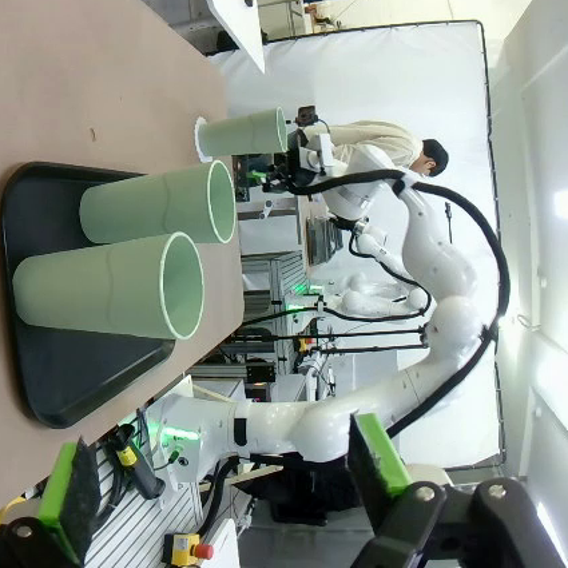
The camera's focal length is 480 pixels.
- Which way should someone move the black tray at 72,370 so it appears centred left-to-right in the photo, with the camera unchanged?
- Right
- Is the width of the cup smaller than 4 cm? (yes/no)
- No
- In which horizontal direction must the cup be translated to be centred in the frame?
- Right
